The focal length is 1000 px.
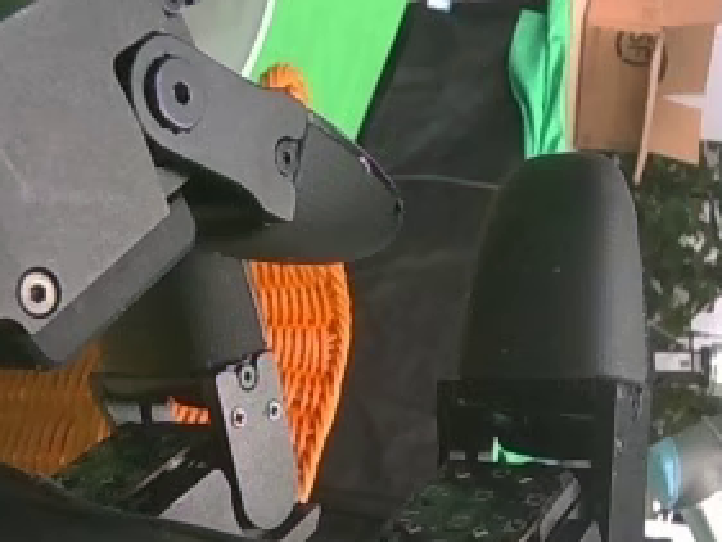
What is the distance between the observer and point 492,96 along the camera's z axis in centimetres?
131.6

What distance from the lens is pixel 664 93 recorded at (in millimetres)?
2794

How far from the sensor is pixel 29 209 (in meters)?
0.087

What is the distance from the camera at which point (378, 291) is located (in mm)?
1137

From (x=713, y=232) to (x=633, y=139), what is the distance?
2.483m

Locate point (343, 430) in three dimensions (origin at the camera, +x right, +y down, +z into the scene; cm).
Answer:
(-1.8, 16.5, 102.9)

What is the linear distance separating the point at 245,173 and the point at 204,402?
0.173 feet

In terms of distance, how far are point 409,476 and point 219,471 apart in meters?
0.856

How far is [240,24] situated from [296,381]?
0.217 m

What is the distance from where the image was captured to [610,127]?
275.8cm

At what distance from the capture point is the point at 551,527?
114mm

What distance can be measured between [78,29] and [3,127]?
0.012 m

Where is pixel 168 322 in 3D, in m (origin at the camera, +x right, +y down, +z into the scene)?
(-0.027, 0.008, 0.148)

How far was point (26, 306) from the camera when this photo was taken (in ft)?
0.282

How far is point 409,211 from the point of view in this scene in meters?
1.206

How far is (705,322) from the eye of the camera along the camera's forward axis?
5574 millimetres

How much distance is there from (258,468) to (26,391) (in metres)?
0.208

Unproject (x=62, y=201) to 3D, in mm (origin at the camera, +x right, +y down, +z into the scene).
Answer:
(-25, -6, 89)
